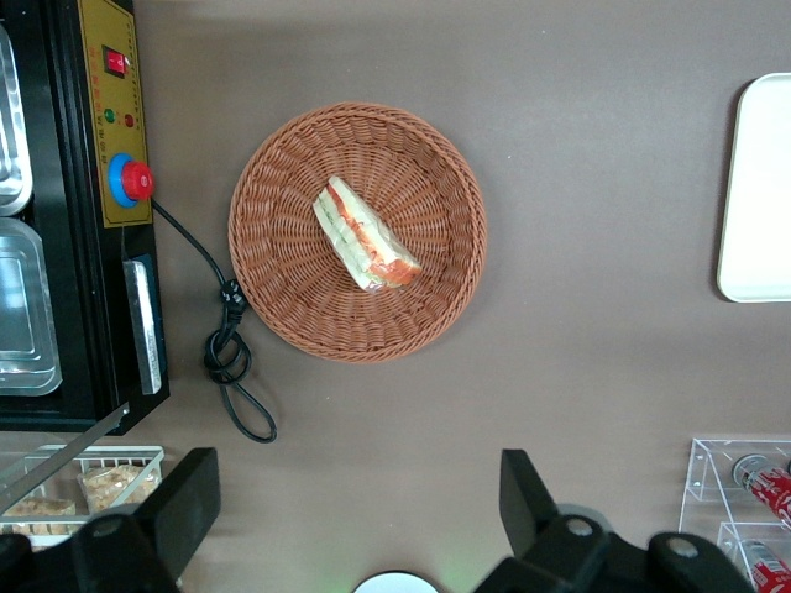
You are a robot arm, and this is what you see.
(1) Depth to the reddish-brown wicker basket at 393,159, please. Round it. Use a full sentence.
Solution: Looking through the camera, the reddish-brown wicker basket at 393,159 is about 56 centimetres away.
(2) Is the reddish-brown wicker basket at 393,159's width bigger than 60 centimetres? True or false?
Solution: False
